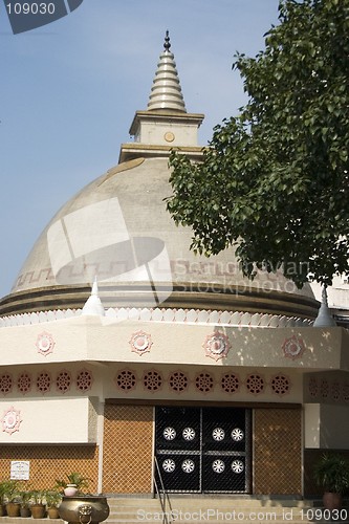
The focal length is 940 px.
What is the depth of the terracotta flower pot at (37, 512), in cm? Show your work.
Edge pixels: (30, 511), (45, 511)
Actual size ≈ 29.7 cm
Size in pixels = 45 - 30 = 15 px
Distance from the camera = focal length · actual size / size in pixels = 940 · 29.7 / 15 = 1861.2 cm
